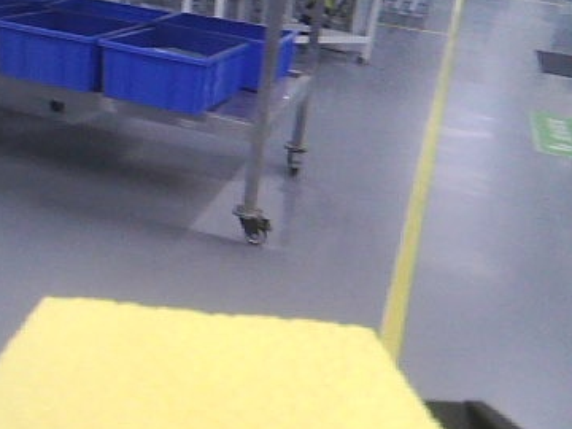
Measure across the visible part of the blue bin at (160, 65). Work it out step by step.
True span ≈ 43.7 cm
Opposite edges: (104, 55), (240, 80)
Span in pixels = √((240 - 104)² + (80 - 55)²) = 138 px
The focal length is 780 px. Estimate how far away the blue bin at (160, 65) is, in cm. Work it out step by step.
Distance = focal length × true span / span in pixels = 780 × 43.7 / 138 = 247.0 cm
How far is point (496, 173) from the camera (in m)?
3.092
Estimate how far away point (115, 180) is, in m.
2.721
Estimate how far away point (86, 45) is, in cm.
231.4
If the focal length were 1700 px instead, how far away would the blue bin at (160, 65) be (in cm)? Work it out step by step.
Distance = focal length × true span / span in pixels = 1700 × 43.7 / 138 = 538.3 cm
